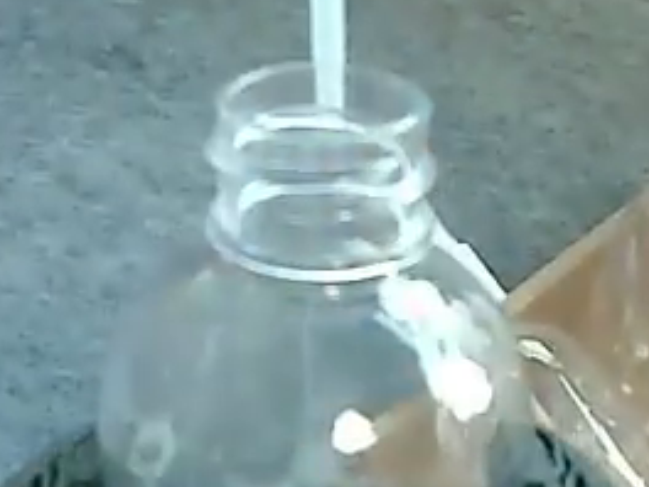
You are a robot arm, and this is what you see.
For point 512,279 versus point 500,102, the deeper object is point 500,102.
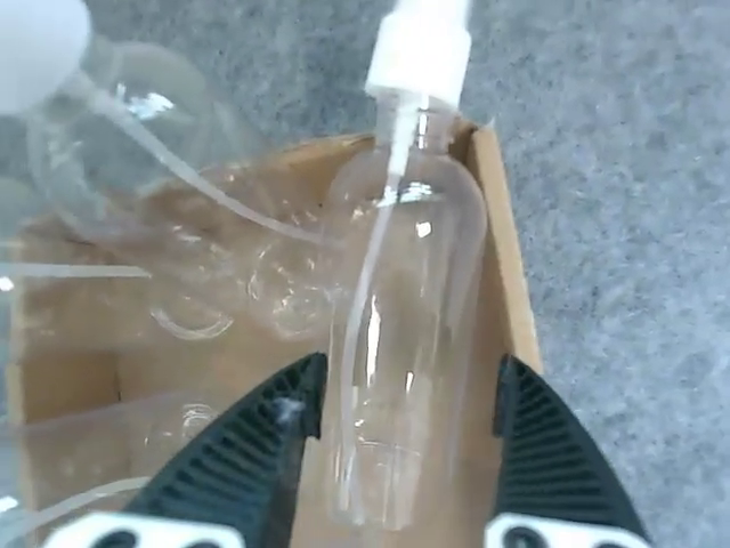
For point 600,396 versus point 457,139, the deeper object is point 600,396.
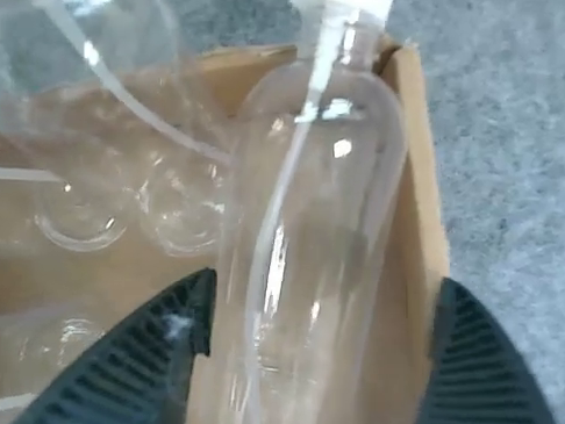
For point 480,83 versus point 431,405, the deeper object is point 480,83.
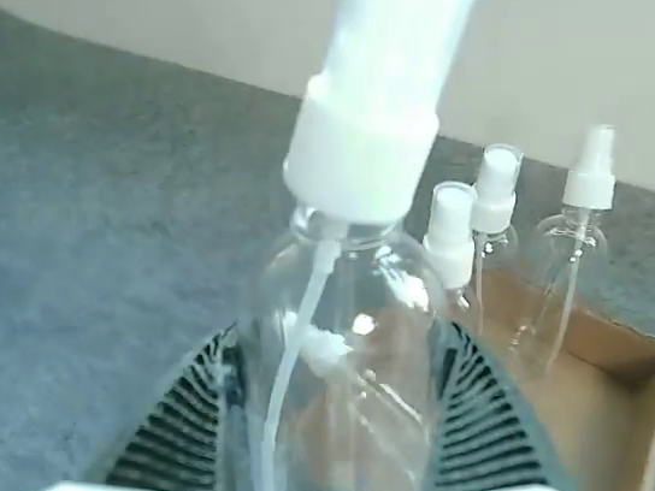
For point 145,185 versus point 621,305, the deeper object is point 145,185.
